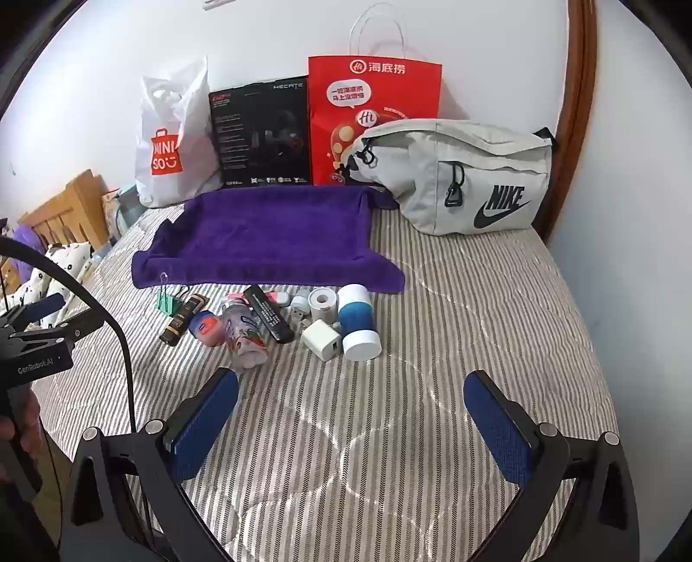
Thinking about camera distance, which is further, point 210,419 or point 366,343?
point 366,343

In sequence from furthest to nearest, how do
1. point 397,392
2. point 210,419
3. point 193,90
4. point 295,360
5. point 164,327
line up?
1. point 193,90
2. point 164,327
3. point 295,360
4. point 397,392
5. point 210,419

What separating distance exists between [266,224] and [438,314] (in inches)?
11.98

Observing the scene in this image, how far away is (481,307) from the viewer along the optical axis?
308 mm

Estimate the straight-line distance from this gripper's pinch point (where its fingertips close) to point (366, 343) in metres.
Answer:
0.11

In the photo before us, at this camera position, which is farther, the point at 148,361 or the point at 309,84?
the point at 309,84

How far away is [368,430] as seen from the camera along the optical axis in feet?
0.70

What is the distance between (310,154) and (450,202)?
291 millimetres

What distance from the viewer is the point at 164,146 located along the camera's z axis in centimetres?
37.7

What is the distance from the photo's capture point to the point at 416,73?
324mm

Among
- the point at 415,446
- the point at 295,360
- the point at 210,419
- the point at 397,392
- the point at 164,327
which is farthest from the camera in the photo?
the point at 164,327

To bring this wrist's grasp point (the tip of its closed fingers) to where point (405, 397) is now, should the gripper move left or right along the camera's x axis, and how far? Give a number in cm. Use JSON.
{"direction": "right", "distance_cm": 4.9}

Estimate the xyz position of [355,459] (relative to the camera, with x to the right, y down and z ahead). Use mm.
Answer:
(4, 139, 194)

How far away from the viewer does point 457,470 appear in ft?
0.60

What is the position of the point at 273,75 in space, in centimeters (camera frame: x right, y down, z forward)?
(-15.0, -42.1, 36.6)

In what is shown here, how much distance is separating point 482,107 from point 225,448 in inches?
28.01

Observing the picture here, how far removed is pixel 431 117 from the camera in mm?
382

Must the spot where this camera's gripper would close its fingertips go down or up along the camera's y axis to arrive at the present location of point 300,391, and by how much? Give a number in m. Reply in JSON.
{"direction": "down", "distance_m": 0.055}

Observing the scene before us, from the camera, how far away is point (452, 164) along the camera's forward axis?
0.32 meters

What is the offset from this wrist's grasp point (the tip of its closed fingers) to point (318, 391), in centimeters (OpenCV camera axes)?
(-3.2, 5.4, 10.7)

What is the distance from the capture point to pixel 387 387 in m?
0.24

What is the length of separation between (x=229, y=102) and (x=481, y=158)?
1.549 ft

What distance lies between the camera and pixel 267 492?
0.17 metres

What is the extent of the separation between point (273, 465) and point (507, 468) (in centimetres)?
19.4

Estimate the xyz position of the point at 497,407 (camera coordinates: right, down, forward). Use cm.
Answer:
(5.1, 3.9, 7.7)

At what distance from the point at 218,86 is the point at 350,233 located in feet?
1.41
